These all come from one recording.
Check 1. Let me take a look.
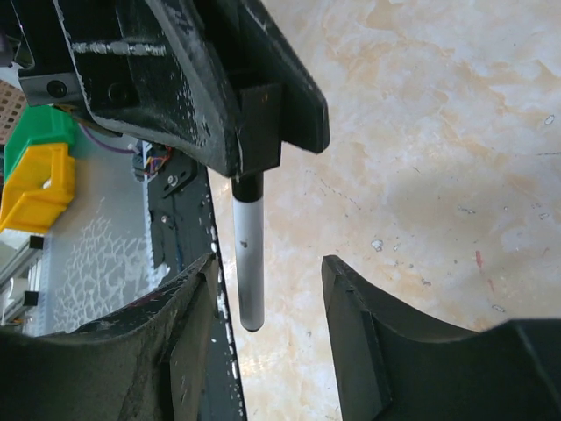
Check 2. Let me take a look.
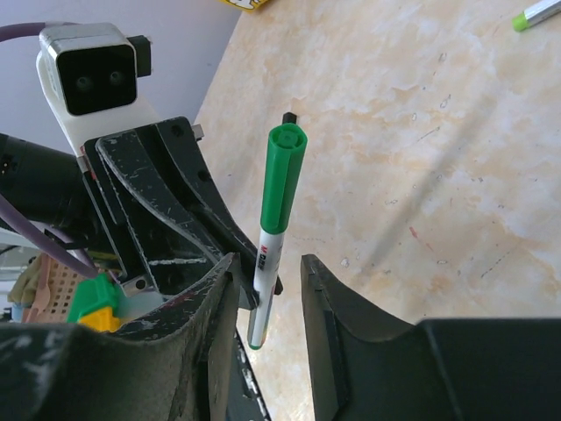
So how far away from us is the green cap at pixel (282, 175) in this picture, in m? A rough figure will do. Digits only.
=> 0.11
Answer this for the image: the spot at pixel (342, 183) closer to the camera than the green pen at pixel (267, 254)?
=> nope
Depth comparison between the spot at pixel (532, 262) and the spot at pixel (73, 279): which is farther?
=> spot at pixel (73, 279)
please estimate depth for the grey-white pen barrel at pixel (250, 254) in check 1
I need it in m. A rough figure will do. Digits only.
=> 0.11
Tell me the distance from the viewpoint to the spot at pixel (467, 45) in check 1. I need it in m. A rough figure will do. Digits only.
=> 0.24
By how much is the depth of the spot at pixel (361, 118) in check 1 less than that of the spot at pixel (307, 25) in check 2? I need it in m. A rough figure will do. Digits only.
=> 0.14
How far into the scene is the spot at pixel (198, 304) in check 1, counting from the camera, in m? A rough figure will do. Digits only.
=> 0.11
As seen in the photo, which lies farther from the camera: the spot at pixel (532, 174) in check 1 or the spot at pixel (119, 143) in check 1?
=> spot at pixel (119, 143) in check 1
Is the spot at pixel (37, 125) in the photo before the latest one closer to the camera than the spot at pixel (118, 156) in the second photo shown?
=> nope
